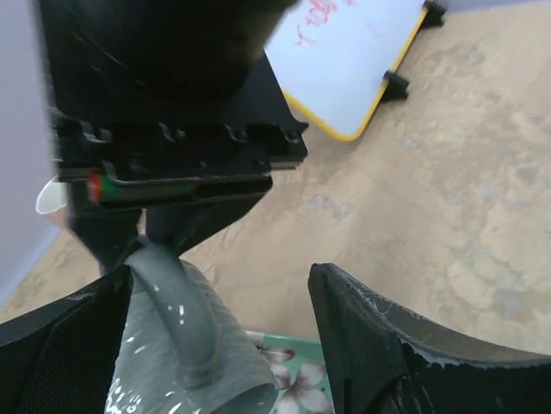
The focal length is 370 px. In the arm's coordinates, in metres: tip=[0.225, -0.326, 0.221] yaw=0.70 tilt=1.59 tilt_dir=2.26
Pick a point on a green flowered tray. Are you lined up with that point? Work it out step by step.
Green flowered tray: pixel (294, 355)
Where the gripper would land if it went straight down: (228, 273)
Offset right in the image ≈ -0.042 m (as if seen from straight overhead; perspective puts the point's pixel right of the landing spot)
Offset up in the image ≈ 0.045 m (as if seen from straight overhead; perspective puts the point's pixel below the landing spot)
Image right, in the arm's axes = (cos(yaw), sin(yaw)) = (cos(0.70), sin(0.70)) = (0.765, 0.644)
Image up, in the arm's axes = (-sin(yaw), cos(yaw)) = (-0.644, 0.765)
Move = offset right × image right + offset up × image up = -0.042 × (0.765, 0.644) + 0.045 × (-0.644, 0.765) = (-0.061, 0.007) m
New position = tip + move = (0.225, -0.326) + (-0.061, 0.007) = (0.164, -0.319) m
Length of the move = √((-0.061)² + 0.007²) = 0.061 m
Lined up (within 0.02 m)? 0.061 ≥ 0.02, so no
